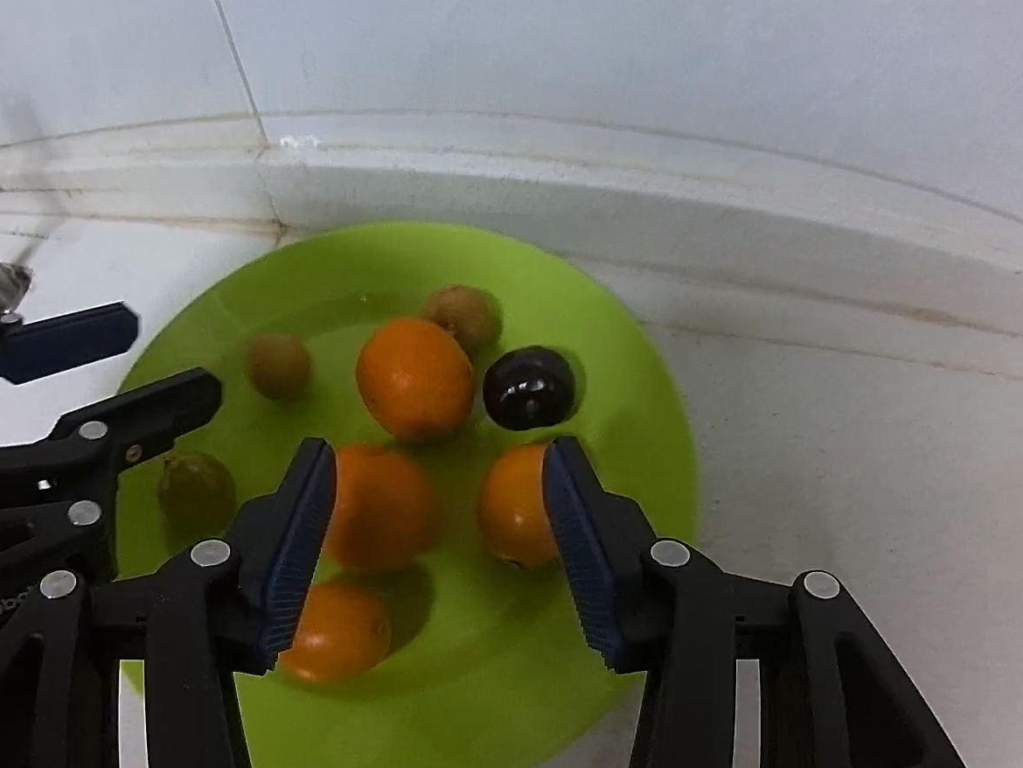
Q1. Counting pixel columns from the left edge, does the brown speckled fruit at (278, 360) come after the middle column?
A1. no

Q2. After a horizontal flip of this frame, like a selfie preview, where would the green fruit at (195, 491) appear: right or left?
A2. right

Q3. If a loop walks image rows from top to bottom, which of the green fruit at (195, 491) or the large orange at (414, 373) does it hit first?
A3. the large orange

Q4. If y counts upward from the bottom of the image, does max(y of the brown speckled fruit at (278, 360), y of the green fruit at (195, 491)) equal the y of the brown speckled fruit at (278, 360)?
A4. yes

